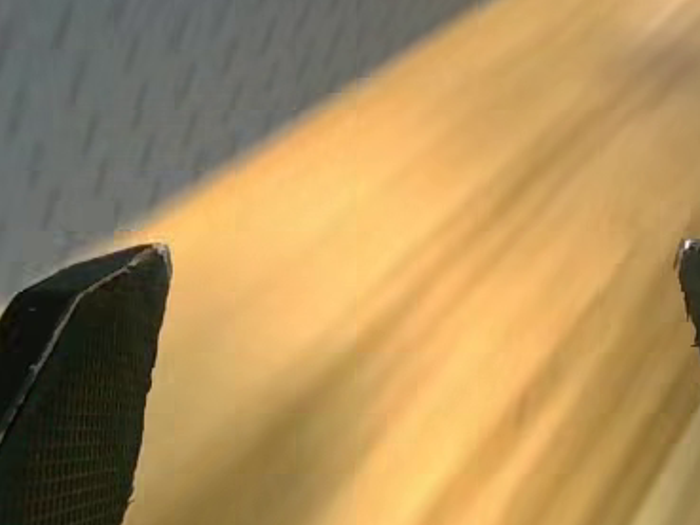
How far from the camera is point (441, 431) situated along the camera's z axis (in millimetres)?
292

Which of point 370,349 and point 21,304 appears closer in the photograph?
point 21,304

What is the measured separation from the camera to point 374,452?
286 millimetres

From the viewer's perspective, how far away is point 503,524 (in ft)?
0.884

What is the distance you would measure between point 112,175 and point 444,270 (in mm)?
166

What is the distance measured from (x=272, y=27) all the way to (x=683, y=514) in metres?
0.297

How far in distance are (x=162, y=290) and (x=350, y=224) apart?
0.855ft

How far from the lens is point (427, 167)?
39.0 centimetres

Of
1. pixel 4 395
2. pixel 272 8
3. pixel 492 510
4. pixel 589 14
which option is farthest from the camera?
pixel 589 14

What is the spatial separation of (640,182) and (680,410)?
5.39 inches

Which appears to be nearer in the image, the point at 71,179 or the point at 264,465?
the point at 264,465

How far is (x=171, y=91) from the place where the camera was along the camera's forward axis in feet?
1.190

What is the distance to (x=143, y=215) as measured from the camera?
0.395 m

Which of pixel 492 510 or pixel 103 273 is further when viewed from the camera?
pixel 492 510

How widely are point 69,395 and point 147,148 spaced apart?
0.316 meters

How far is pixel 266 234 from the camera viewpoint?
0.354 m

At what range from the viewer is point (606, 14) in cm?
50.7

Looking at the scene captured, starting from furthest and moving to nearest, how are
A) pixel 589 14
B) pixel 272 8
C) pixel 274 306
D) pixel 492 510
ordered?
pixel 589 14 → pixel 272 8 → pixel 274 306 → pixel 492 510

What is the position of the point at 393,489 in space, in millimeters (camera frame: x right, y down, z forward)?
(16, 82, 276)

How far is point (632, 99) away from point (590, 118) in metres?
0.037

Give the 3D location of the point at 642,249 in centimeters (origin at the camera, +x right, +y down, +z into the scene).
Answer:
(14.0, -0.6, 35.9)

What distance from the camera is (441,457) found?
0.285 meters

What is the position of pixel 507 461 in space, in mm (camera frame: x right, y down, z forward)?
(59, 74, 285)
